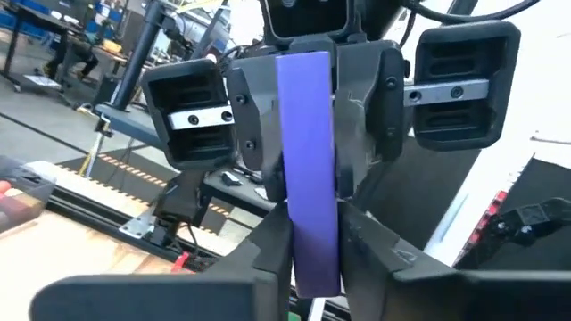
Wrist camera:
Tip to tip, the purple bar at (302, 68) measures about eight centimetres.
